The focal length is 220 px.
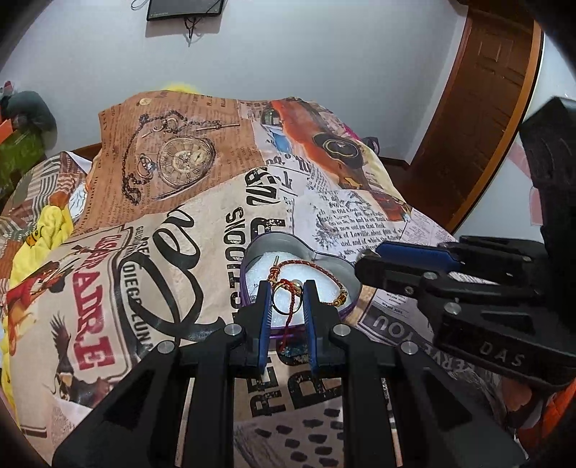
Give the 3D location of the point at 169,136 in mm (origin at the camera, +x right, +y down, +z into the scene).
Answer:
(-257, -206, 398)

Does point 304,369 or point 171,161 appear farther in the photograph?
point 171,161

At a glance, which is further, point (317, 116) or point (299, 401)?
point (317, 116)

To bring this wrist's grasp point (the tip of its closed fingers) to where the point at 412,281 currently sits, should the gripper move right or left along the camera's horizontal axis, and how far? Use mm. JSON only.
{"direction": "right", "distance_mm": 61}

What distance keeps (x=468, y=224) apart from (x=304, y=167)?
3.702ft

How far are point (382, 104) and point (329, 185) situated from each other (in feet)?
5.07

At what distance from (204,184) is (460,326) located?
0.40 metres

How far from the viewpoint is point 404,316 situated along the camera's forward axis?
180 mm

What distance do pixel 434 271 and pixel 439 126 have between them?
2125mm

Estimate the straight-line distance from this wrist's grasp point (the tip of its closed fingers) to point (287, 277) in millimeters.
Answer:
46

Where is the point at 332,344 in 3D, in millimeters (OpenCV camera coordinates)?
(16, 42, 74)

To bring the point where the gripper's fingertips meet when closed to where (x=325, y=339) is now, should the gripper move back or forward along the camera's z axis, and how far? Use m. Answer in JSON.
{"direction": "back", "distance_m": 0.054}

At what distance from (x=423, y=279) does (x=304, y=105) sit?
0.71 metres

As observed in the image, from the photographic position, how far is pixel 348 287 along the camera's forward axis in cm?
17.3

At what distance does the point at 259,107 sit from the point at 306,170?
1.362 ft

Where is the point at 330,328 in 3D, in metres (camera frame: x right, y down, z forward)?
(0.016, 0.038, 0.079)

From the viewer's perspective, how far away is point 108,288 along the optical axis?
0.468 feet

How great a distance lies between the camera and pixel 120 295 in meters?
0.14

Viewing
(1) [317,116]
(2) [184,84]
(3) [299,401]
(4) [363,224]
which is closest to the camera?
(3) [299,401]

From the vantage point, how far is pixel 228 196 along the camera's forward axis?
26.4 cm

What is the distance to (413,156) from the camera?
185.8cm

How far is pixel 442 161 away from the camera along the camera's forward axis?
154.3cm

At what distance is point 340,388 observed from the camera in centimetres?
12.6

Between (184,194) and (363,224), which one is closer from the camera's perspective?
(363,224)

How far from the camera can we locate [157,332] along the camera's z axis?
149mm

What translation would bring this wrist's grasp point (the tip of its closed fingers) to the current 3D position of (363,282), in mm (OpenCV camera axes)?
(45, -5, -6)

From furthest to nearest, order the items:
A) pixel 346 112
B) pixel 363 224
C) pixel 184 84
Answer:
pixel 346 112 → pixel 184 84 → pixel 363 224
